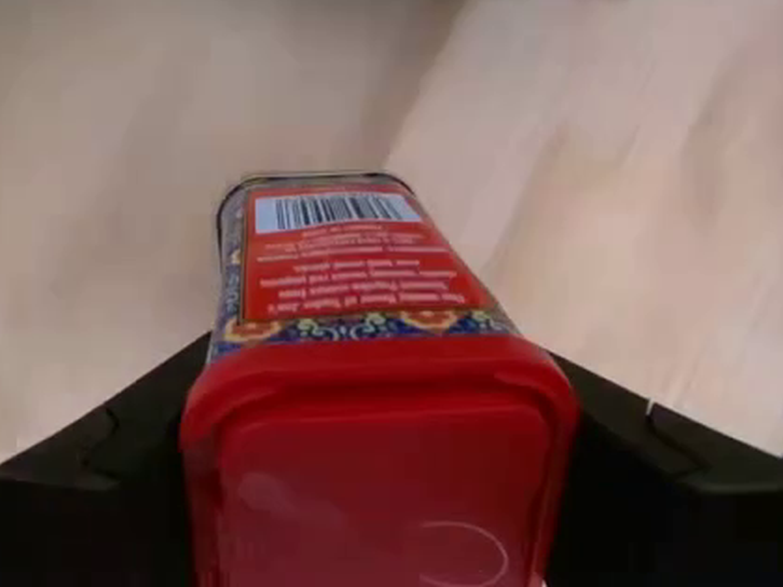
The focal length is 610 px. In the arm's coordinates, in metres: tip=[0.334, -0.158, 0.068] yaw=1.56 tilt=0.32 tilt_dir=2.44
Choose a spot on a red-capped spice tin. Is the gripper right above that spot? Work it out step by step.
Red-capped spice tin: at (381, 412)
Going straight down, the gripper lands at: (360, 361)
Error right in the image ≈ -0.011 m, ignoring height (the point only appears right of the landing spot because of the viewpoint)
Error up in the image ≈ 0.008 m, ignoring height (the point only appears below the landing spot because of the viewpoint)
Image right, in the arm's axes = (cos(yaw), sin(yaw)) = (cos(1.56), sin(1.56)) = (0.011, 1.000)
Image up, in the arm's axes = (-sin(yaw), cos(yaw)) = (-1.000, 0.011)
Move = error right · image right + error up · image up = -0.011 · (0.011, 1.000) + 0.008 · (-1.000, 0.011) = (-0.008, -0.011) m
Goal = tip + move = (0.334, -0.158) + (-0.008, -0.011) = (0.326, -0.169) m
Distance to move = √((-0.008)² + (-0.011)²) = 0.014 m
Lined up (within 0.02 m)? 0.014 < 0.02, so yes
